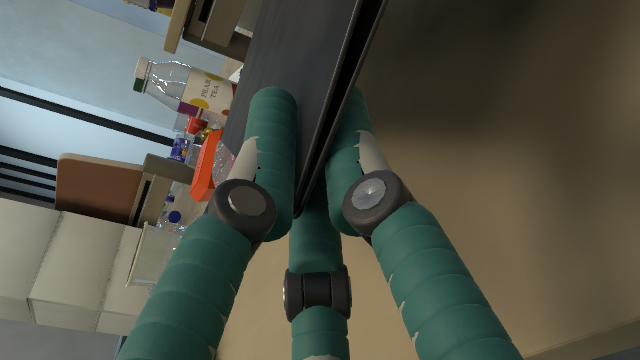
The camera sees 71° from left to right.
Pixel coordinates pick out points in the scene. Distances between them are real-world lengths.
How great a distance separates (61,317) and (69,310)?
3.61 inches

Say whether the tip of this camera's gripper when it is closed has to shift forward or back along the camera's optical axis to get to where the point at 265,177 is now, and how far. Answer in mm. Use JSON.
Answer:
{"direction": "back", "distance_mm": 29}

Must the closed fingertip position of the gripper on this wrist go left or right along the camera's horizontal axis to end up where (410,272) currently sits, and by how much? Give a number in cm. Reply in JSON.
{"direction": "right", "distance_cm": 1.8}

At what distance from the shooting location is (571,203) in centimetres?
16.0

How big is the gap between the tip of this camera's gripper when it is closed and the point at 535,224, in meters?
0.100

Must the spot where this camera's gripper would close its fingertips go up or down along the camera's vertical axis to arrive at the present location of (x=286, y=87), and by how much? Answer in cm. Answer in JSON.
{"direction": "up", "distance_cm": 2.2}

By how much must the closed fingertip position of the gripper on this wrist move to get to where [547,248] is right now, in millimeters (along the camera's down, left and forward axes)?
(36, -86, 34)

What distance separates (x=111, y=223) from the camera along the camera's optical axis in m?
1.115

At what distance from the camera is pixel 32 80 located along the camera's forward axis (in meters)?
3.131

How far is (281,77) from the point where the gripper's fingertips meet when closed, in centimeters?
5.6

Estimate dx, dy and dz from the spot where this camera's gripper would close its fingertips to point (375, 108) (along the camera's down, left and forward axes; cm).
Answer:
(-4.1, -4.4, 20.1)

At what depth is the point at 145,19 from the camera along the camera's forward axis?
112.28 inches

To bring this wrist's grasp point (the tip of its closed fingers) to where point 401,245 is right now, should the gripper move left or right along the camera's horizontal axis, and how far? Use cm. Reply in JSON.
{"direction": "right", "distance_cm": 1.7}

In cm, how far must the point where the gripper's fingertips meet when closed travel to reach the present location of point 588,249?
10.1

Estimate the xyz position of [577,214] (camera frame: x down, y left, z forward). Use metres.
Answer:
(0.012, -0.090, 0.157)

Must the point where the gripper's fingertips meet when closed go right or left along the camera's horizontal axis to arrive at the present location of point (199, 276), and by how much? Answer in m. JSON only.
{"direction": "left", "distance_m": 0.017}

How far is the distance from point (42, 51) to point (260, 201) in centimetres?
347.8

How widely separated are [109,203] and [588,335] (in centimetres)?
116.3

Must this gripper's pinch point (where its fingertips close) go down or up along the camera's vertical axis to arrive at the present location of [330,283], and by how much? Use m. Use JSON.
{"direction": "down", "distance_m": 0.037}

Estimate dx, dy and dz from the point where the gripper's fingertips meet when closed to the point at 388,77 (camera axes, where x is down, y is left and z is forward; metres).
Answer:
(-0.063, -0.053, 0.195)
